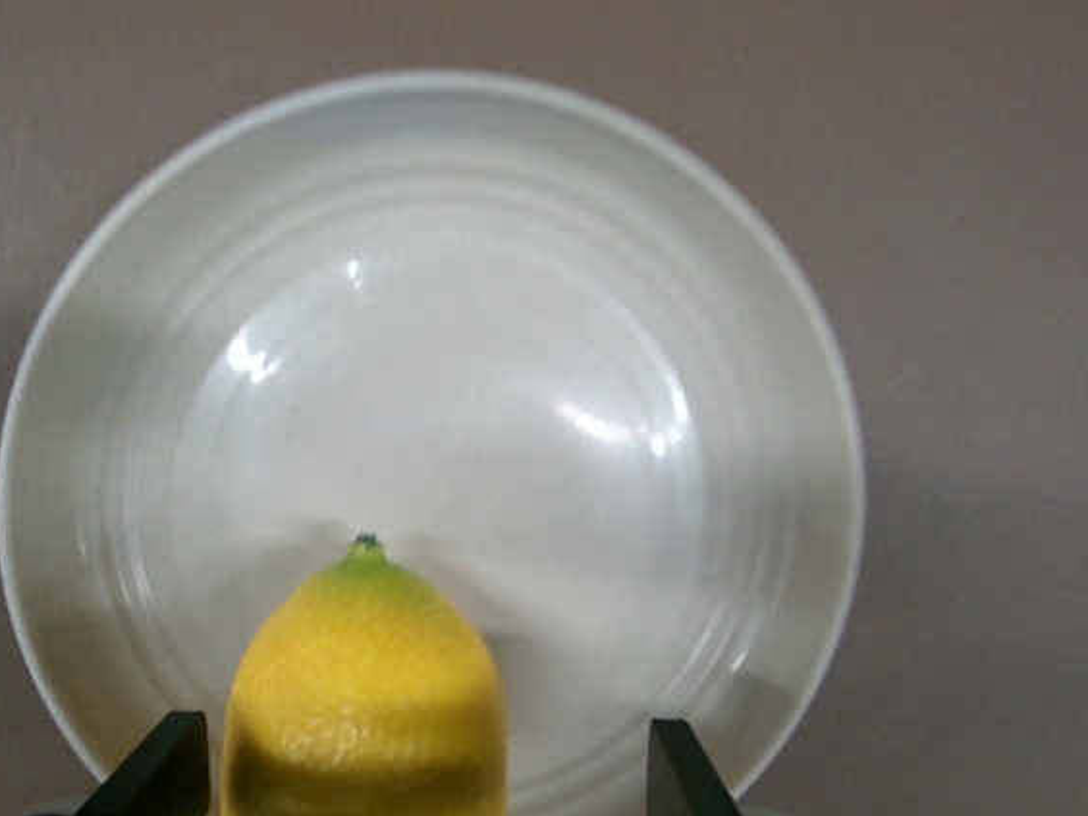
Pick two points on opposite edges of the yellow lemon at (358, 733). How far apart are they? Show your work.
True size ≈ 5.7 cm
Edges: (224, 733), (506, 733)
Size in the image = 506 - 224 = 282 px
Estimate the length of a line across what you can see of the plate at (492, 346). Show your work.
True size ≈ 20.7 cm
Edges: (37, 326), (844, 625)
Size in the image = √((844 - 37)² + (625 - 326)²) = 861 px
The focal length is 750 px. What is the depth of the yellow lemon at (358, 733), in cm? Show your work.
Depth = focal length × true size / size in the image = 750 × 5.7 / 282 = 15.2 cm
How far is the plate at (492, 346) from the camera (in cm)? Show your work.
Depth = focal length × true size / size in the image = 750 × 20.7 / 861 = 18.0 cm
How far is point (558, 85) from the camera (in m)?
0.188
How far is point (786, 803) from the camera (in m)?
0.215
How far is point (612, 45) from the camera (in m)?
0.188
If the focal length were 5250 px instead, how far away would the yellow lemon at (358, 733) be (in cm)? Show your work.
Depth = focal length × true size / size in the image = 5250 × 5.7 / 282 = 106.1 cm
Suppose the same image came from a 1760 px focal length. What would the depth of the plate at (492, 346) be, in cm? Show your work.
Depth = focal length × true size / size in the image = 1760 × 20.7 / 861 = 42.3 cm
